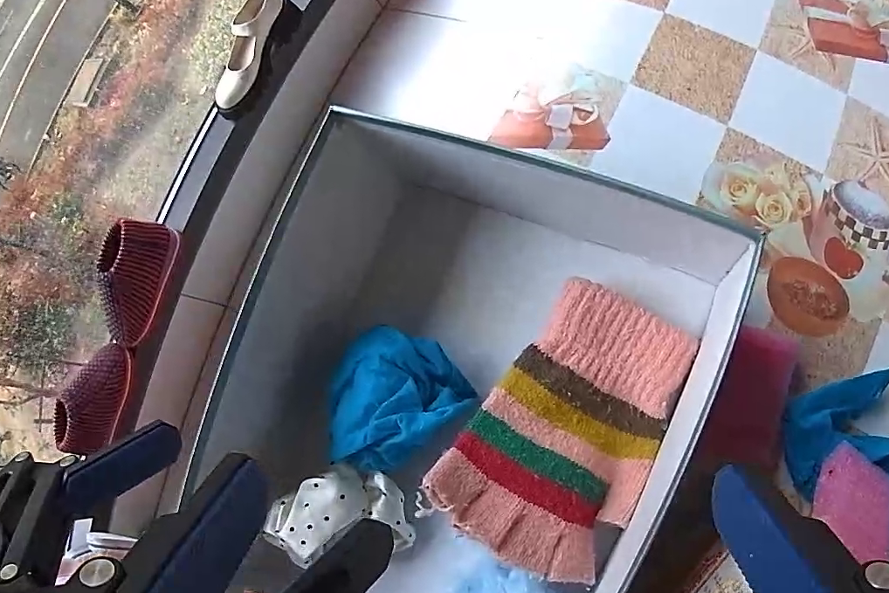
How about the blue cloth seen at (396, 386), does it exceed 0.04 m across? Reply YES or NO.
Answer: YES
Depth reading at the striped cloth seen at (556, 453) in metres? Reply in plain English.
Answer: The striped cloth seen at (556, 453) lies at roughly 0.250 m from the camera.
